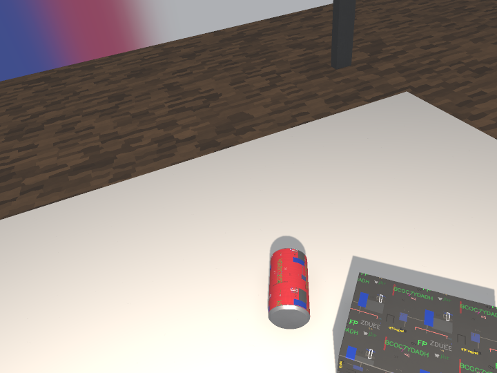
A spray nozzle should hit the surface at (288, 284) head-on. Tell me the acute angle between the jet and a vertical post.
0 deg
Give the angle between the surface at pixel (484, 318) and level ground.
0 deg
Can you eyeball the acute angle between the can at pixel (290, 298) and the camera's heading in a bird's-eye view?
9 deg
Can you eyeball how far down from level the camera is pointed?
39 deg
